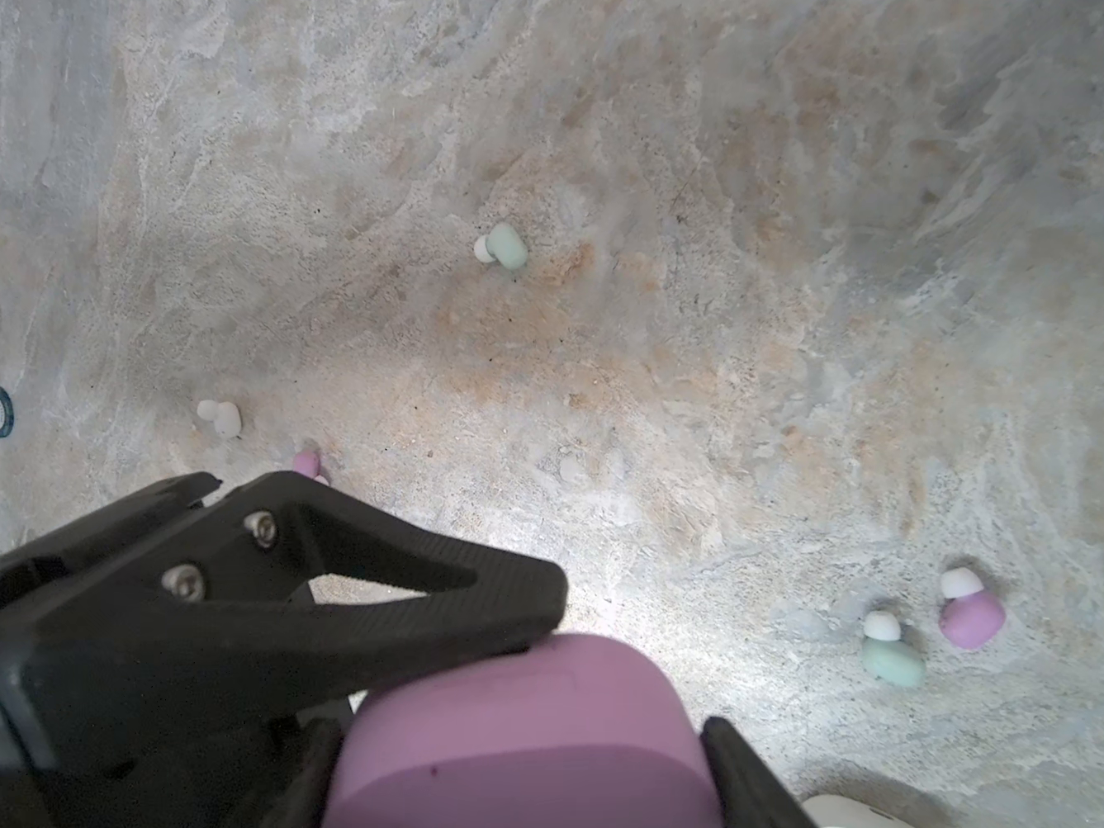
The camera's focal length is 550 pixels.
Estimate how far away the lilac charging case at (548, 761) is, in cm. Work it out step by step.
Real span ≈ 5.3 cm
Edge pixels: (338, 761), (708, 761)
Span in the image = 708 - 338 = 370 px
Depth = focal length × real span / span in the image = 550 × 5.3 / 370 = 7.9 cm
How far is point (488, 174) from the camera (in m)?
0.275
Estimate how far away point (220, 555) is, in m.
0.103
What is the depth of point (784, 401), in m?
0.233
